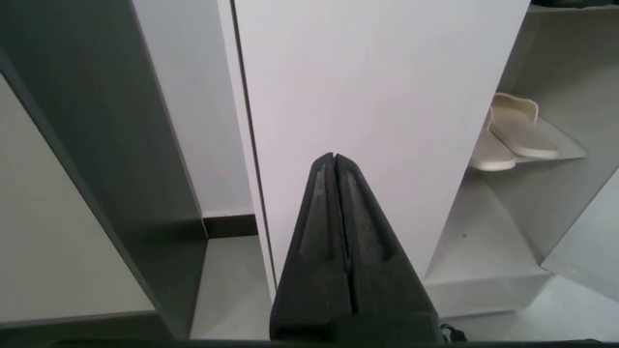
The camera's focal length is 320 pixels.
Input: For this photo, is the spot at (108, 292) or the spot at (518, 260) closer to the camera?
Output: the spot at (108, 292)
Input: Find the distance between the spot at (257, 129) and the camera. Answer in centimetres.
Output: 29.3cm
Input: Using depth, how far is the spot at (108, 292) from the spot at (257, 129)? Answer in centimetres.
Output: 34.6cm
Input: Say the depth of the spot at (203, 300). Answer in centimetres.
Output: 64.2cm
